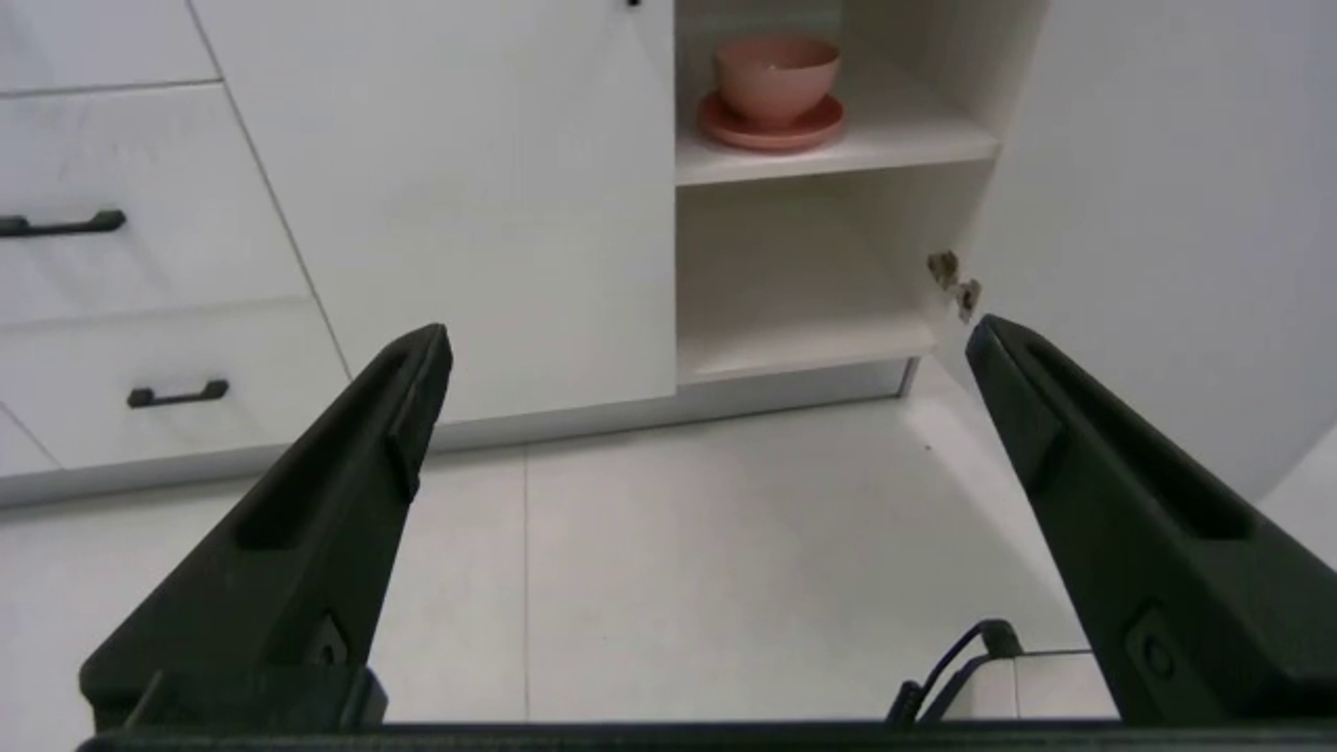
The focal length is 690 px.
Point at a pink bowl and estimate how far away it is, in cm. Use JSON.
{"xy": [767, 86], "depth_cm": 72.4}
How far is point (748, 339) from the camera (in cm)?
93.2
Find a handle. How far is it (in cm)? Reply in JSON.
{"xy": [141, 397], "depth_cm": 74.3}
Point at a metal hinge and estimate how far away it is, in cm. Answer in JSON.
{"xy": [945, 264], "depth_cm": 87.2}
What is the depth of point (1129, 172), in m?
0.61
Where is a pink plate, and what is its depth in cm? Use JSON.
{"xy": [819, 124], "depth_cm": 74.9}
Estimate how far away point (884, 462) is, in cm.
92.5
